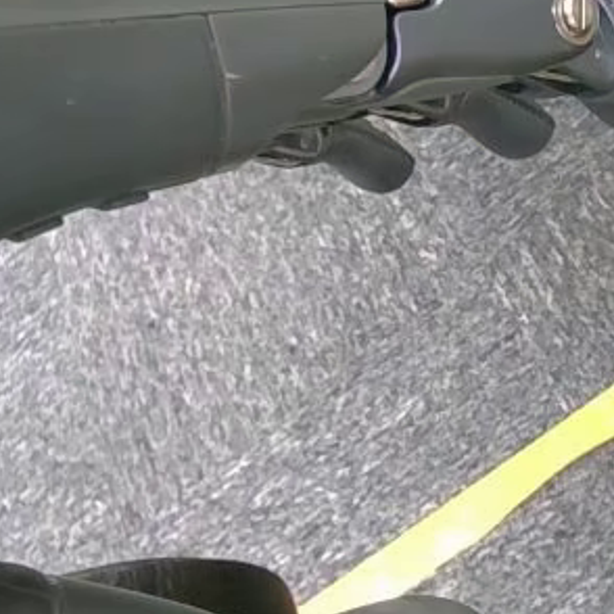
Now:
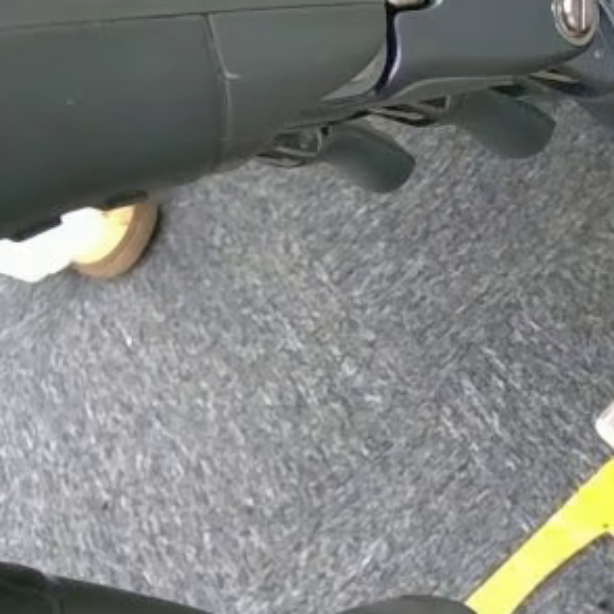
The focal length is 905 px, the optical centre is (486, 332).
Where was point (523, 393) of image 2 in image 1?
[581, 272]
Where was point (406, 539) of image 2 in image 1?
[443, 400]
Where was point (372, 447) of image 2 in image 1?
[421, 304]
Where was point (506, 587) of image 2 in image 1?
[536, 462]
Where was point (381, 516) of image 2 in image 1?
[421, 374]
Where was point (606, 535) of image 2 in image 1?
out of view
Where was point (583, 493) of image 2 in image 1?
out of view
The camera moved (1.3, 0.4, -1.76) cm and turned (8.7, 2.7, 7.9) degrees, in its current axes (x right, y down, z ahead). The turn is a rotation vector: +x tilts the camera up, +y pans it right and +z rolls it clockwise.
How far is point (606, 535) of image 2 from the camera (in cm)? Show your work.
Match in image 1: out of view, so can't triangulate
Depth by eye ≈ 73.8 cm
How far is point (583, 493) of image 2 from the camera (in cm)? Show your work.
Match in image 1: out of view, so can't triangulate
Depth by eye ≈ 75.9 cm
